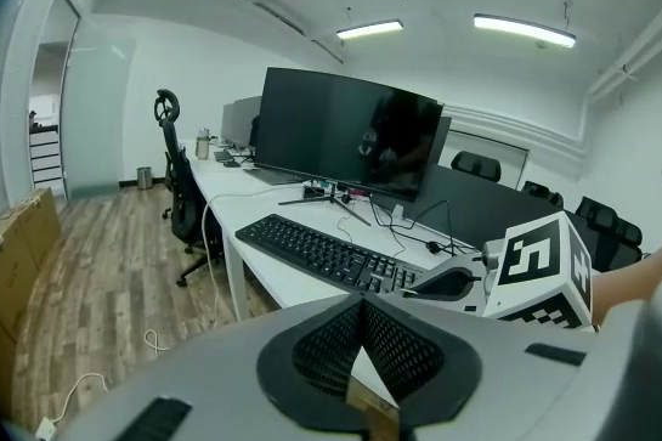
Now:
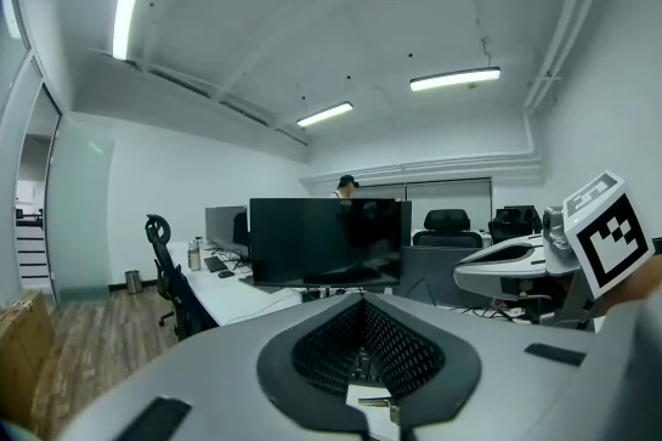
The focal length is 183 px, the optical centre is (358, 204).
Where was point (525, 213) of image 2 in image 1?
[552, 197]
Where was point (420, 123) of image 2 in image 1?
[474, 67]
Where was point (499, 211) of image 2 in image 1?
[529, 184]
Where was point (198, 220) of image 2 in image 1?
[217, 122]
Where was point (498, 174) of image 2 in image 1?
[538, 150]
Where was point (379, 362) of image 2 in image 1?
on the gripper
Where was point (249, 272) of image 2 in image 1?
[256, 167]
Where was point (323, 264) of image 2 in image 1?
[336, 155]
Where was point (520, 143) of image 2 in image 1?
[571, 128]
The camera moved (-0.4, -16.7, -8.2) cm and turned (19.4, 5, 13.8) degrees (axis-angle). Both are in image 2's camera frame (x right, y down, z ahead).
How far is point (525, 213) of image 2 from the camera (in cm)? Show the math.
In image 1: (552, 197)
Lens distortion: too large to triangulate
Estimated depth ≈ 189.1 cm
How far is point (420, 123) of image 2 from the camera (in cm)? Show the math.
In image 1: (474, 67)
Lens distortion: too large to triangulate
Estimated depth ≈ 331.8 cm
